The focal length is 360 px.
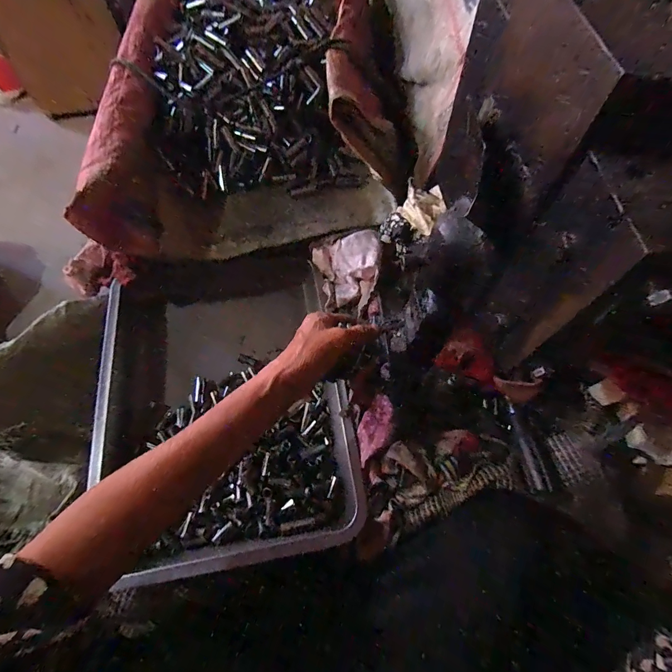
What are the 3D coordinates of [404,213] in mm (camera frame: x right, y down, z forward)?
(73, -130, 383)

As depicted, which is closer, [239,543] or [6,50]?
[239,543]

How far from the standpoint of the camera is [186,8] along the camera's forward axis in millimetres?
515

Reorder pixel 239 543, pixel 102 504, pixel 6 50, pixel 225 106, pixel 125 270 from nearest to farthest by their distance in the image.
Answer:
pixel 102 504 < pixel 239 543 < pixel 125 270 < pixel 225 106 < pixel 6 50

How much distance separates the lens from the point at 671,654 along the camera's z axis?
226 millimetres

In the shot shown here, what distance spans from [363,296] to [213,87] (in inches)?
14.53

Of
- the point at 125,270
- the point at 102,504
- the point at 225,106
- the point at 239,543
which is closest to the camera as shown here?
the point at 102,504

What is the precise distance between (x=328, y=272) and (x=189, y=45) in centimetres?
37.3

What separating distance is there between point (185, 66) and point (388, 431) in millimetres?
564

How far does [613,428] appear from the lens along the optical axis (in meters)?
0.389

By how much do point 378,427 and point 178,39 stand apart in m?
0.593

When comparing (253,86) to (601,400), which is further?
(253,86)

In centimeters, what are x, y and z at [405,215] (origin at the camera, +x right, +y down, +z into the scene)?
(7.3, -12.6, 38.0)

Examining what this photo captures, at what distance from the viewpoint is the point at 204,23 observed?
51.0cm

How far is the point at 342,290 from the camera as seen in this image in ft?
1.621

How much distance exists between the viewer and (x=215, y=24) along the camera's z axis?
1.675 ft

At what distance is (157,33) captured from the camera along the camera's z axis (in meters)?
0.520

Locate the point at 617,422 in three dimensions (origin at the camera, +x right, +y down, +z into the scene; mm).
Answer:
(301, 92, 388)

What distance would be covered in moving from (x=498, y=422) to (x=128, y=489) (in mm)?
364

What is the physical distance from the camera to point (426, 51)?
447 millimetres

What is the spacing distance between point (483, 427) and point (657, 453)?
0.165 m

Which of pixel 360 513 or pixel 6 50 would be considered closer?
pixel 360 513

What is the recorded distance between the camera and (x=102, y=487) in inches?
10.08
